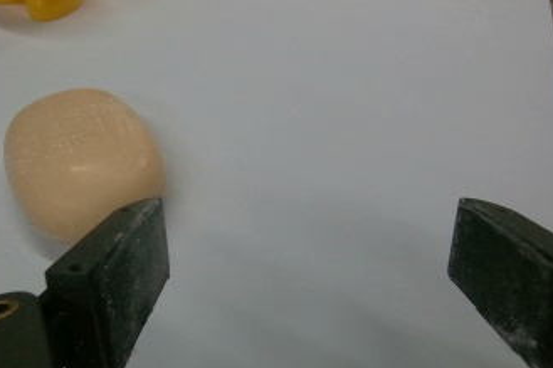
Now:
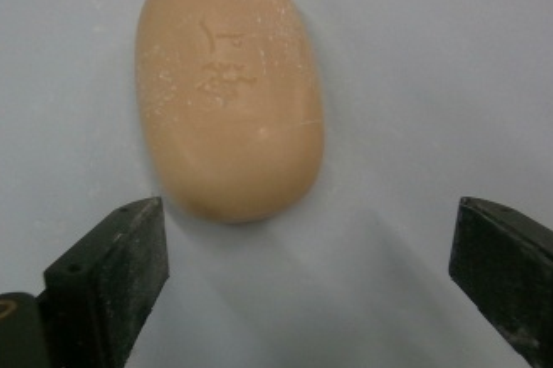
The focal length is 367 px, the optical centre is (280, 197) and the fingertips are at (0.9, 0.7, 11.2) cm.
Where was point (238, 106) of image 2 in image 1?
[85, 148]
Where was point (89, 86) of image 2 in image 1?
out of view
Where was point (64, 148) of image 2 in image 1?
out of view
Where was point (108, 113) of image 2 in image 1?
out of view
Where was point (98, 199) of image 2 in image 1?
out of view
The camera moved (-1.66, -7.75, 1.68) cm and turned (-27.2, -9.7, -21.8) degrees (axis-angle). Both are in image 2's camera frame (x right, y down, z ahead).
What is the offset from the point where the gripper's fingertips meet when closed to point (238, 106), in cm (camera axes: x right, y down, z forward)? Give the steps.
In image 1: (85, 148)
Lens distortion: small
Without the rotation = (85, 148) rotated by (27.2, 9.7, 21.8) degrees = (194, -118)
Shift in y = -118 - 106 = -224 px
Pixels from centre = -118 - 197 = -315 px
Depth = (focal length * move down - pixels from centre * move ahead) / shift = (367 * (-7.75) - (-315) * 1.68) / (-224) = (-2844.25 - (-529.2)) / (-224) = -2315.05 / (-224) = 10.3 cm
Right of the camera = (x - centre x) * depth / focal length = (238 - 280) * 10.3 / 367 = -1.2 cm
Down from the camera = (y - centre y) * depth / focal length = (106 - 197) * 10.3 / 367 = -2.6 cm
From the fingertips = (right, down, depth) - fingertips = (-1.2, -2.6, 10.3) - (0.9, 0.7, 11.2) = (-2.1, -3.3, -0.9) cm
Between the fingers? no
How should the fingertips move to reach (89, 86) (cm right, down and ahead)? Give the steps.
In image 1: out of view, so can't triangulate
Depth ~ 13.4 cm
Right of the camera = (x - centre x) * depth / focal length = (89 - 280) * 13.4 / 367 = -7.0 cm
Down from the camera = (y - centre y) * depth / focal length = (86 - 197) * 13.4 / 367 = -4.1 cm
From the fingertips = (right, down, depth) - fingertips = (-7.0, -4.1, 13.4) - (0.9, 0.7, 11.2) = (-7.9, -4.8, 2.2) cm
Between the fingers? no
